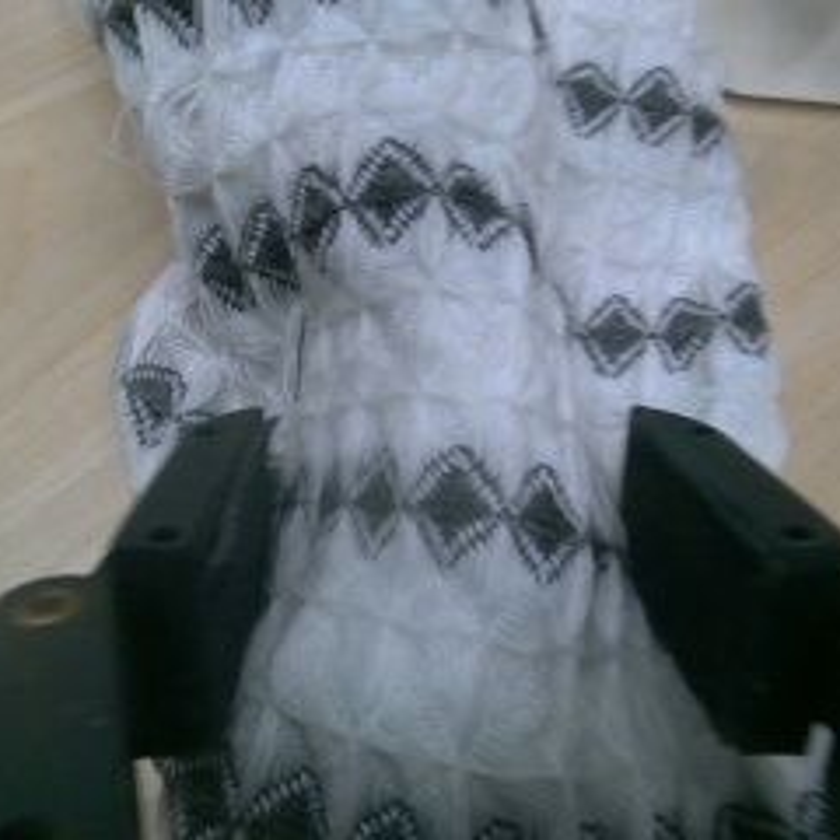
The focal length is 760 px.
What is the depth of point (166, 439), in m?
0.098
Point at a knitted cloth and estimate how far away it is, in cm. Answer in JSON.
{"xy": [460, 278], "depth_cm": 8.7}
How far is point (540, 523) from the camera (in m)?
0.082
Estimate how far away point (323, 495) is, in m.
0.088
